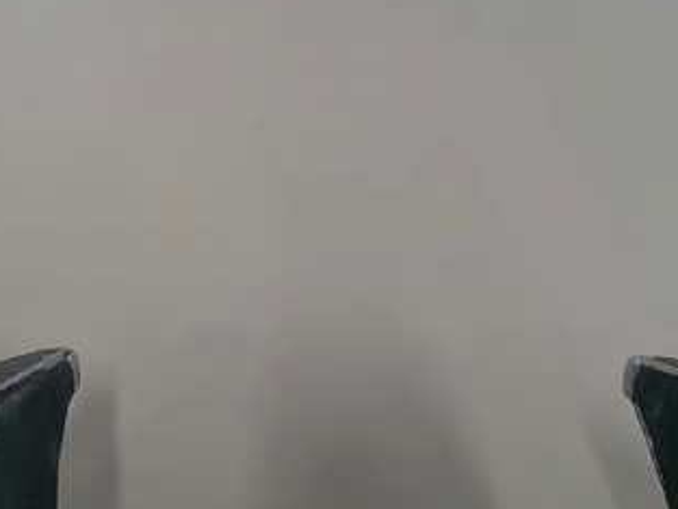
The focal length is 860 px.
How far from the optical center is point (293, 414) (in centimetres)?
12.0

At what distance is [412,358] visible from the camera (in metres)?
0.133

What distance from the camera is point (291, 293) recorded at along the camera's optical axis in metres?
0.138

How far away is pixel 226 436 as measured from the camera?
0.115 metres

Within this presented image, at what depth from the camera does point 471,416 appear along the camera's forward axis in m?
0.127

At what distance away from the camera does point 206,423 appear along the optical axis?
116mm

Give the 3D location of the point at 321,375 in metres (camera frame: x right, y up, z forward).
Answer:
(-0.003, -0.018, 0.127)

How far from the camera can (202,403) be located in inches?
4.64

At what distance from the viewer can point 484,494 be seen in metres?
0.117

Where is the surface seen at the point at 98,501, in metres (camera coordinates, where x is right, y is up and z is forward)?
(-0.030, -0.030, 0.103)

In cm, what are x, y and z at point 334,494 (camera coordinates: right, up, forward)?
(-0.1, -3.2, 11.2)

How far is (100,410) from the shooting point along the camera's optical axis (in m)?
0.113
